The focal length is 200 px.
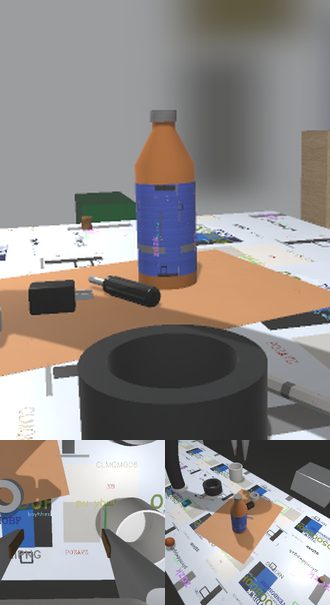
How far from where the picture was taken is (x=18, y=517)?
0.363 meters

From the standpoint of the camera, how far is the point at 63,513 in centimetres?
36.3

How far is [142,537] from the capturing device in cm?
37.7

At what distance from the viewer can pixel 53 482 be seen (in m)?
0.343

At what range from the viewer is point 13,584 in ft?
4.783

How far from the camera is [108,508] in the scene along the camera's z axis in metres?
0.361

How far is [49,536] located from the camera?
377mm

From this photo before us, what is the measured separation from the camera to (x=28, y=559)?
0.392 meters

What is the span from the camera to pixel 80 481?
0.344m
